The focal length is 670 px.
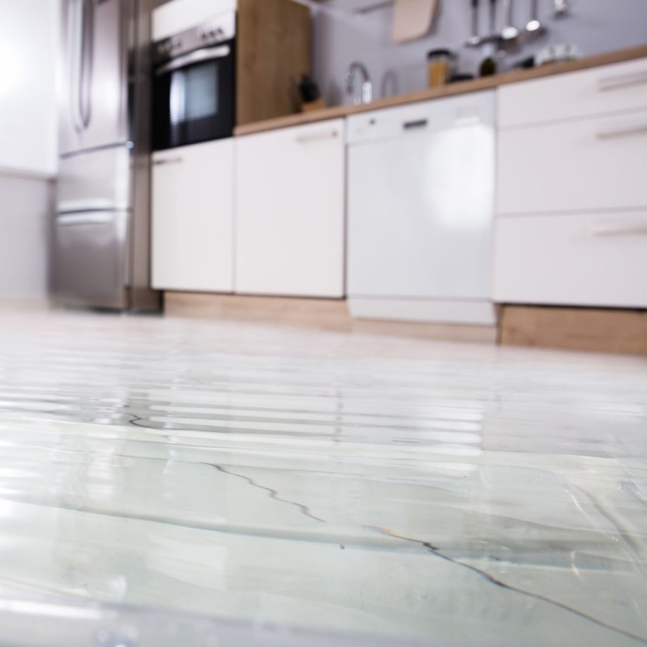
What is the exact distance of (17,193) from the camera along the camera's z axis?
12.1 feet

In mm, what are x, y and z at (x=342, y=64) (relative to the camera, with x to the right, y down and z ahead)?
(91, -1269, 3262)

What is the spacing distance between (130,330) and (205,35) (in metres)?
1.59

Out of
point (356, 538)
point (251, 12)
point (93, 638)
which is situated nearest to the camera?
point (93, 638)

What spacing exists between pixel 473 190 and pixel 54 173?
2606mm

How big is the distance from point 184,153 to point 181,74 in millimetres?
380

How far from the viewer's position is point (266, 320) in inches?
114

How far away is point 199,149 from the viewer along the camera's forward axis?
10.2 feet

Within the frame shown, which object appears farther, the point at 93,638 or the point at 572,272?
the point at 572,272

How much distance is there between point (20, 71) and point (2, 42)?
16 centimetres

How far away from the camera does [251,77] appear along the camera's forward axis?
10.00 ft

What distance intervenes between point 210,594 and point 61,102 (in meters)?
3.81

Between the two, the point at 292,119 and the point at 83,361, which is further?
the point at 292,119

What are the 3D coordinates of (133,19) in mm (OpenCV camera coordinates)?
(-925, -1479, 3248)

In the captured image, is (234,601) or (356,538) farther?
(356,538)

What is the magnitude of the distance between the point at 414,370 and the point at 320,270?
1367mm

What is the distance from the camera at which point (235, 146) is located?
295 cm

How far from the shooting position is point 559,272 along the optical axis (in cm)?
194

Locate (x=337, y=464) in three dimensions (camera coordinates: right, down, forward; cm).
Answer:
(1, 12, 56)

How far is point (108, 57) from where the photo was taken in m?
3.31

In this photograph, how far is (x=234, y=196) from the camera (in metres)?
2.97

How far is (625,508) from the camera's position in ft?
1.61

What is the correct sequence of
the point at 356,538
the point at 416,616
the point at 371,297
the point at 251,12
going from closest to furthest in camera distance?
the point at 416,616 → the point at 356,538 → the point at 371,297 → the point at 251,12
